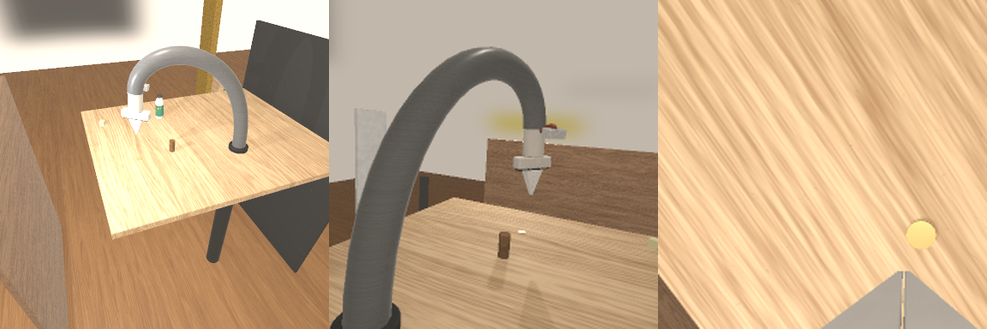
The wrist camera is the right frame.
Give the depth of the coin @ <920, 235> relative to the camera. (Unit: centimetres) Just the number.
27.6
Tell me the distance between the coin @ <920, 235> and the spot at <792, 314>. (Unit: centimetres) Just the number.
12.0
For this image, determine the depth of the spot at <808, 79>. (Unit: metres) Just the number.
0.286
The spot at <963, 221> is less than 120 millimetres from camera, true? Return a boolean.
false
